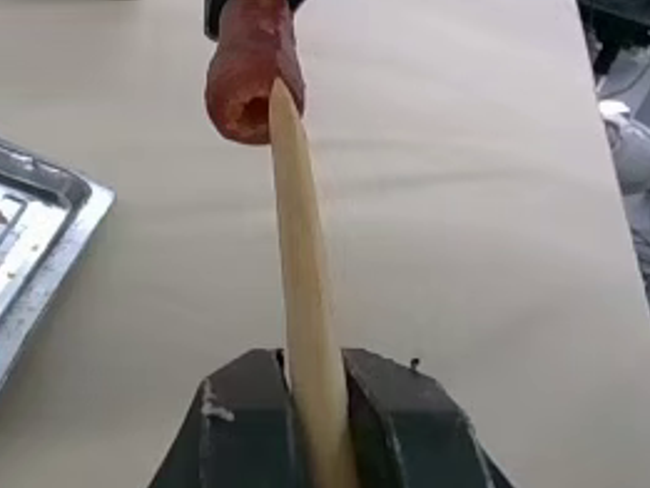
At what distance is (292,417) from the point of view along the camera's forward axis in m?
0.078

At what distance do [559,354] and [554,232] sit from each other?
3.36 inches

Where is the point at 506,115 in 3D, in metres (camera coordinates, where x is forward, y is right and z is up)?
(0.483, 0.085, 0.060)

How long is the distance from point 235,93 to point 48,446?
0.277 feet

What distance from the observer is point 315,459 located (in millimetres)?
80

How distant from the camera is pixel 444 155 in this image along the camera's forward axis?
1.374 ft

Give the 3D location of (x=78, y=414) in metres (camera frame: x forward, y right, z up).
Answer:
(0.213, -0.055, -0.038)

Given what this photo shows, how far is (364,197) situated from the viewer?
1.176 feet

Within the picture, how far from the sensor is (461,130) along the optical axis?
0.449m

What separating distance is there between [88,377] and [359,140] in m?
0.204

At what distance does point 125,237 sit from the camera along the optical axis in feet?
0.922

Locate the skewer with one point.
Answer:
(302, 272)

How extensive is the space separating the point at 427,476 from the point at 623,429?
232 mm

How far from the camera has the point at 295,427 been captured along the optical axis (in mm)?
77

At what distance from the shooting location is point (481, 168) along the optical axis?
0.418 meters

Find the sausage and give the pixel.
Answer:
(252, 88)
